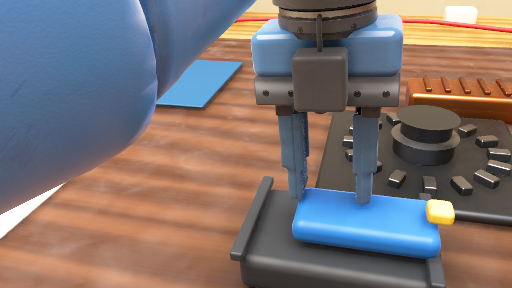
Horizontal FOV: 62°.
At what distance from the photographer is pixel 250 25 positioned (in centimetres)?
112.8

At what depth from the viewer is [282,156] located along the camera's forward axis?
32.6 centimetres

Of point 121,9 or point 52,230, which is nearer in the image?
point 121,9

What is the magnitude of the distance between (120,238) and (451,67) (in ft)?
2.15

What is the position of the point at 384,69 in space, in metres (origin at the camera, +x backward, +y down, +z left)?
(-0.264, -0.046, -0.079)

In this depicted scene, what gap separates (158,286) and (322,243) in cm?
13.3

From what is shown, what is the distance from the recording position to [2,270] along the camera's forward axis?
14.19 inches

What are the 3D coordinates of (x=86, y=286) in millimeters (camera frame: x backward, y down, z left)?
(-342, 113, 135)

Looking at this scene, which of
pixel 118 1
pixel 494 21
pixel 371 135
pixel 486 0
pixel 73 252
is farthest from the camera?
pixel 486 0

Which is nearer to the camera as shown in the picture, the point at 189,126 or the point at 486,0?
the point at 189,126

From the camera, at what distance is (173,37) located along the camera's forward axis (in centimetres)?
9.5

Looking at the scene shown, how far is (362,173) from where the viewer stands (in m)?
0.31

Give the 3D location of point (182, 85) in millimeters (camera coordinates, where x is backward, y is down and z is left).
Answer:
(-720, -98, 123)

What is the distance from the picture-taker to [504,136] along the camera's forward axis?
51.5 centimetres

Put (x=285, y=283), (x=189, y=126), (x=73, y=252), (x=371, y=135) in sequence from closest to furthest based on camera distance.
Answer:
(x=371, y=135), (x=285, y=283), (x=73, y=252), (x=189, y=126)

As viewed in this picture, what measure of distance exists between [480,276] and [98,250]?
12.50 inches

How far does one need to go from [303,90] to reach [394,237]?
0.415 ft

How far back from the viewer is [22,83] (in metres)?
0.06

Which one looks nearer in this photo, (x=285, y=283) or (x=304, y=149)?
(x=285, y=283)

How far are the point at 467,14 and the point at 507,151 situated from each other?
0.69m

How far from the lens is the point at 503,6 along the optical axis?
1671 mm

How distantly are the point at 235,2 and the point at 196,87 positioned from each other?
598mm

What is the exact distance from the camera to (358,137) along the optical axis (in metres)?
0.30
